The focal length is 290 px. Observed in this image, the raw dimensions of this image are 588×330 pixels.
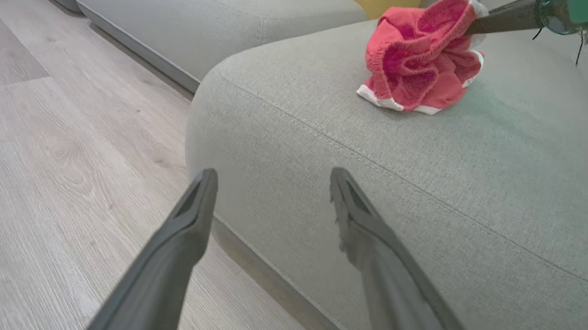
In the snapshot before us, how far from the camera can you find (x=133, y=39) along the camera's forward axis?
0.923 meters

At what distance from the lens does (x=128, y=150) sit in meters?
0.683

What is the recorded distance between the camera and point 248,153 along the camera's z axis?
14.16 inches

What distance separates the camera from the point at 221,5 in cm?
65.9

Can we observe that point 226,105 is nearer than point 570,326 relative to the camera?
No

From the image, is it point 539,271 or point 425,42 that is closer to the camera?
point 539,271

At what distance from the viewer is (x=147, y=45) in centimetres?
88.4

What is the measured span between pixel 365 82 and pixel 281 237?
0.713 feet

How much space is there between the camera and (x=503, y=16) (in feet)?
1.003

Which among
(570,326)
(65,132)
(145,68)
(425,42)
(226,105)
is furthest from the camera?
(145,68)

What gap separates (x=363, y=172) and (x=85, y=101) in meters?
0.853

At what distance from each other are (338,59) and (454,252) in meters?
0.284

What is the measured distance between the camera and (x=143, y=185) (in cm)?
61.6

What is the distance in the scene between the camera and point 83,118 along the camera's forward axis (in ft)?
2.399

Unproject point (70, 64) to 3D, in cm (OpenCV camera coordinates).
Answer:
(-76.8, -34.3, 91.2)

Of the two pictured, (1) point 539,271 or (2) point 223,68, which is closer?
(1) point 539,271

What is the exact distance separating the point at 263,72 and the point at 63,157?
0.558m

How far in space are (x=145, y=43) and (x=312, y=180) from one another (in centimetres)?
87.0

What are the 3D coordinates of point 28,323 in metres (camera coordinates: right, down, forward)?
(-0.381, 0.230, 0.395)

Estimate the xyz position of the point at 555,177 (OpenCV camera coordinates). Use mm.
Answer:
(262, 13, 291)

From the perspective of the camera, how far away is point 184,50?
770 millimetres

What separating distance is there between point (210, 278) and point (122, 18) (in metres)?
0.922

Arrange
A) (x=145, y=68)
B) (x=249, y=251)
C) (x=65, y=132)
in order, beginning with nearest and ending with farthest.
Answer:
(x=249, y=251), (x=65, y=132), (x=145, y=68)
